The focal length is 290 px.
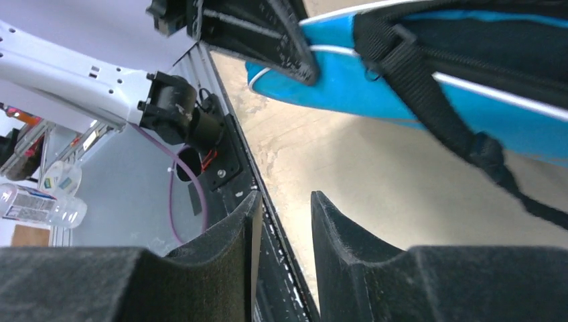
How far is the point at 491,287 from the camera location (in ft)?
0.102

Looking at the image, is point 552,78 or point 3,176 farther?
point 3,176

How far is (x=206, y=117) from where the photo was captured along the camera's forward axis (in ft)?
1.590

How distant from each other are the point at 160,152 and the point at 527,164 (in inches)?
23.68

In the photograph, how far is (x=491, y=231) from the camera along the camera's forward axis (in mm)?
278

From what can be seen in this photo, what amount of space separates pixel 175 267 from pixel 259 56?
17.1 cm

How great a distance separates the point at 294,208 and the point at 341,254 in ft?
1.096

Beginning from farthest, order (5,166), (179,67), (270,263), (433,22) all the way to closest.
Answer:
(5,166) → (179,67) → (270,263) → (433,22)

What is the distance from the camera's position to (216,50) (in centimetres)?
19.1

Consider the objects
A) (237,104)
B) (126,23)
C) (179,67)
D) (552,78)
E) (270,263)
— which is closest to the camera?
(552,78)

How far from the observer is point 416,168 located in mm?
334

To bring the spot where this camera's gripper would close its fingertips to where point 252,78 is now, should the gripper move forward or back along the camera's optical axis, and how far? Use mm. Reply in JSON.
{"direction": "forward", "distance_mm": 62}

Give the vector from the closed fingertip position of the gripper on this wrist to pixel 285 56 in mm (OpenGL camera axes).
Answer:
(-1, 84, -33)

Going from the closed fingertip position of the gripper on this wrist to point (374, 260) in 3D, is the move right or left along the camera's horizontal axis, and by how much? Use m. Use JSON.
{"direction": "right", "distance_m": 0.021}

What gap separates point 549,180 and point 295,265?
11.04 inches

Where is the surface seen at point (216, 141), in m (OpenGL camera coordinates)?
(-0.126, 0.043, -0.505)

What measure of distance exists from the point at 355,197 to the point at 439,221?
9.7 cm

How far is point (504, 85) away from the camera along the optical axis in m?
0.124

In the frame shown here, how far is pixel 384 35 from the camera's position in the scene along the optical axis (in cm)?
14.5

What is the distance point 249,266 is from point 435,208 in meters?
0.271

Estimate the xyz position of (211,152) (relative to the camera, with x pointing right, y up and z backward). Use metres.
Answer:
(-0.136, 0.023, -0.509)

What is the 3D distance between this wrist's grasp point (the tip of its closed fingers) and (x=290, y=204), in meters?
0.261

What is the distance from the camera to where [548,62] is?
0.386 ft

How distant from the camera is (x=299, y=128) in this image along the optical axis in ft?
1.458

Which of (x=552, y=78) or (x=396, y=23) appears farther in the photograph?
(x=396, y=23)

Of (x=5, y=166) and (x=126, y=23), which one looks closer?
(x=126, y=23)

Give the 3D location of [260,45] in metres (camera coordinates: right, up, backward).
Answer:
(-0.019, 0.076, -0.184)
